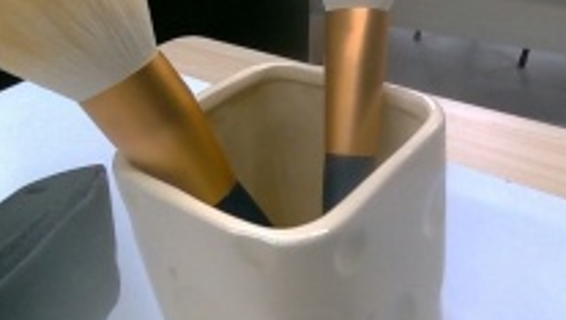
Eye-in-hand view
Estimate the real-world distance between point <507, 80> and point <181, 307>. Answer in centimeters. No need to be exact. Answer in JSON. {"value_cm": 173}
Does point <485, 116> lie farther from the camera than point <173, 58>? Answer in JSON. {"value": false}
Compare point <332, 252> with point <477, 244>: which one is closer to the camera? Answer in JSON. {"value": "point <332, 252>"}
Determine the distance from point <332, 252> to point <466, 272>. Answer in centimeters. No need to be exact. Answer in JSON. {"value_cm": 14}
